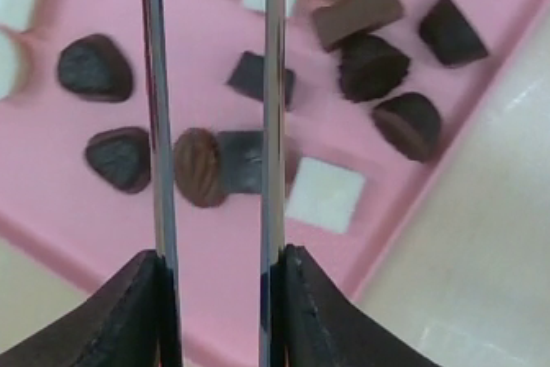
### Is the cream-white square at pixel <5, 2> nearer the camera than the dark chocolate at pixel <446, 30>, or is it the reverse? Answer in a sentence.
In the depth comparison of the cream-white square at pixel <5, 2> and the dark chocolate at pixel <446, 30>, the closer one is the dark chocolate.

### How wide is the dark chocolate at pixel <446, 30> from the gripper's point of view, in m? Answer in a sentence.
The true width of the dark chocolate at pixel <446, 30> is 0.016 meters.

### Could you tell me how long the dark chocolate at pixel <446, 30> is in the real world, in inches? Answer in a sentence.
The longest measurement of the dark chocolate at pixel <446, 30> is around 1.0 inches.

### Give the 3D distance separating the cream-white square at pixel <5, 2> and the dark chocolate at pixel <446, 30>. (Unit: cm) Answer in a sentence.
The cream-white square at pixel <5, 2> and the dark chocolate at pixel <446, 30> are 18.4 centimeters apart.

